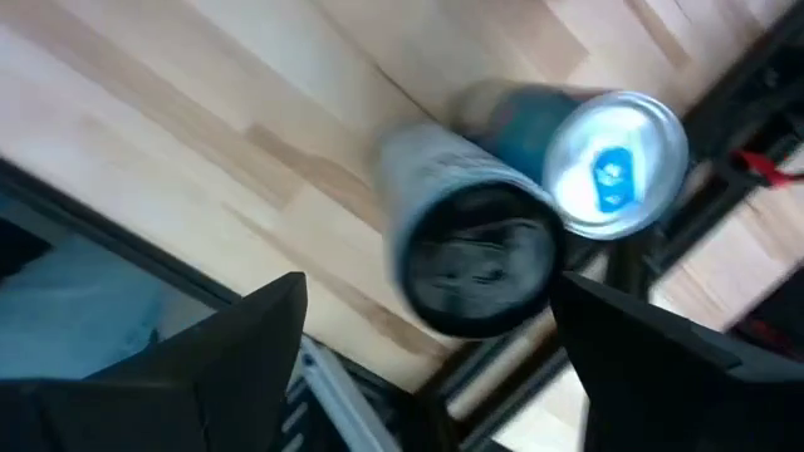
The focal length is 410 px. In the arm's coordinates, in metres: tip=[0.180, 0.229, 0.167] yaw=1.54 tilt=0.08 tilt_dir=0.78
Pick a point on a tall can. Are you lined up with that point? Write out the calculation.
Tall can: at (472, 236)
Going straight down, the gripper lands at: (431, 262)
Offset right in the picture ≈ 0.013 m
Offset up in the picture ≈ 0.008 m
Picture right, in the arm's axes = (cos(yaw), sin(yaw)) = (cos(1.54), sin(1.54)) = (0.031, 1.000)
Picture up, in the arm's axes = (-sin(yaw), cos(yaw)) = (-1.000, 0.031)
Move = offset right × picture right + offset up × picture up = 0.013 × (0.031, 1.000) + 0.008 × (-1.000, 0.031) = (-0.008, 0.013) m
New position = tip + move = (0.180, 0.229) + (-0.008, 0.013) = (0.172, 0.242) m
Distance to move = √((-0.008)² + 0.013²) = 0.015 m
Lined up (within 0.02 m)? 0.015 < 0.02, so yes
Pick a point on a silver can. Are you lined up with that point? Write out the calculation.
Silver can: at (618, 150)
Going straight down, the gripper lands at: (431, 262)
Offset right in the picture ≈ 0.068 m
Offset up in the picture ≈ 0.027 m
Picture right, in the arm's axes = (cos(yaw), sin(yaw)) = (cos(1.54), sin(1.54)) = (0.031, 1.000)
Picture up, in the arm's axes = (-sin(yaw), cos(yaw)) = (-1.000, 0.031)
Move = offset right × picture right + offset up × picture up = 0.068 × (0.031, 1.000) + 0.027 × (-1.000, 0.031) = (-0.025, 0.069) m
New position = tip + move = (0.180, 0.229) + (-0.025, 0.069) = (0.155, 0.298) m
Distance to move = √((-0.025)² + 0.069²) = 0.073 m
Lined up (within 0.02 m)? 0.073 ≥ 0.02, so no
